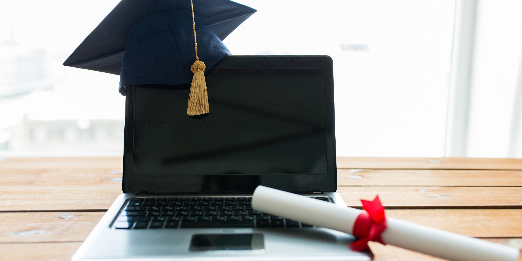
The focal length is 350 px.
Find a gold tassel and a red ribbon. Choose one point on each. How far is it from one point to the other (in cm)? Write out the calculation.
Gold tassel: pixel (198, 91), depth ≈ 61.3 cm
Red ribbon: pixel (369, 224), depth ≈ 44.1 cm
Offset in the image plane ≈ 31.1 cm
Depth offset = 61.3 − 44.1 = 17.2 cm
Straight-line distance = √(offset in the image plane² + depth offset²) = √(31.1² + 17.2²) = 35.5 cm
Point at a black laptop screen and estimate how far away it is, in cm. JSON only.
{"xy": [234, 127], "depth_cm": 64.1}
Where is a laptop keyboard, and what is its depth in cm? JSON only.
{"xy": [198, 214], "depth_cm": 53.2}
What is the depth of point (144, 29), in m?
0.607
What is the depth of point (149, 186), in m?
0.622
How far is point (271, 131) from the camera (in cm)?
64.1
